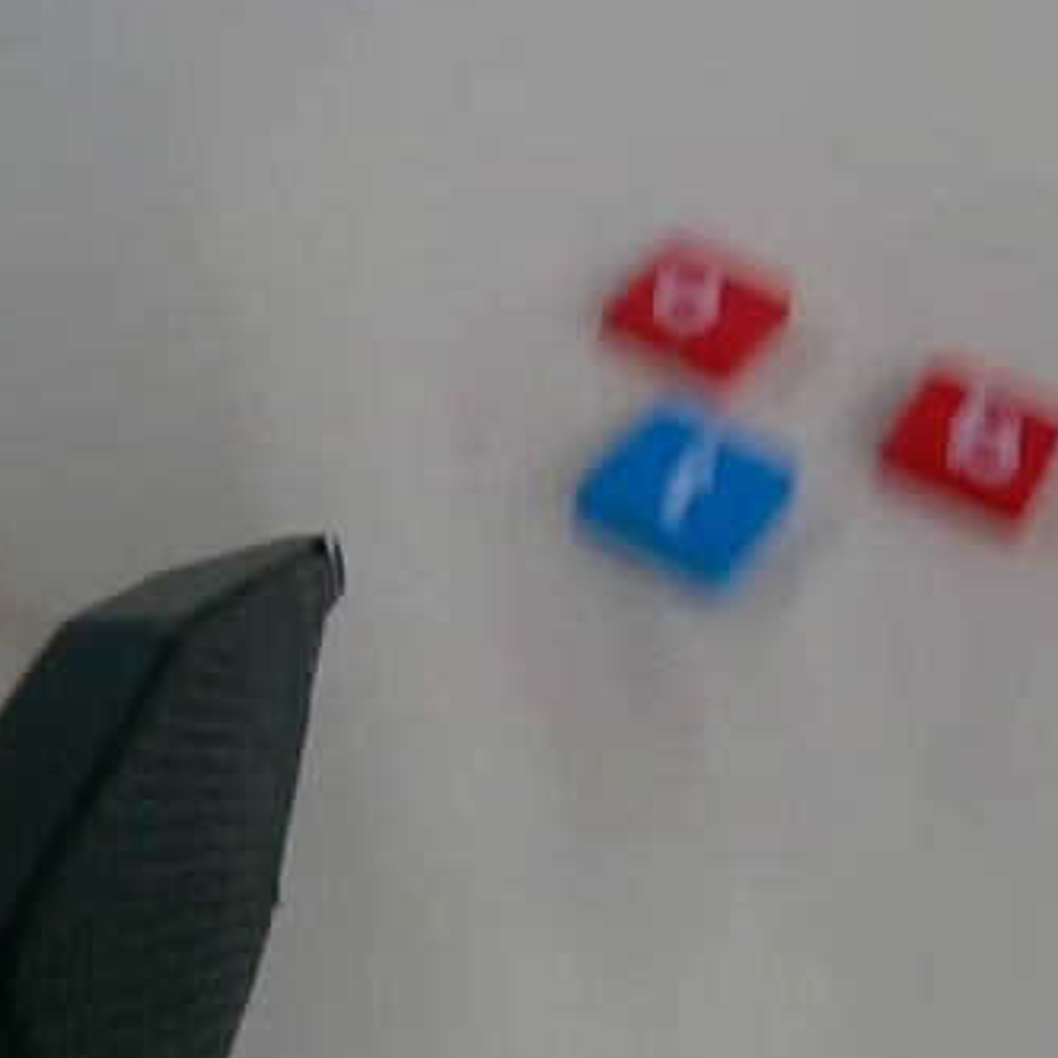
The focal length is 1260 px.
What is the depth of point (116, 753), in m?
0.07
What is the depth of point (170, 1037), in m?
0.07
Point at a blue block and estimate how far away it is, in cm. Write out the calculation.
Location: (689, 495)
Edge pixels: (609, 450), (766, 535)
Span in pixels = sqrt((766 - 609)^2 + (535 - 450)^2) = 179 px
Actual span: about 3.6 cm
Distance = focal length * actual span / span in pixels = 1260 * 3.6 / 179 = 25.3 cm
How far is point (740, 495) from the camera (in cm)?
24.2
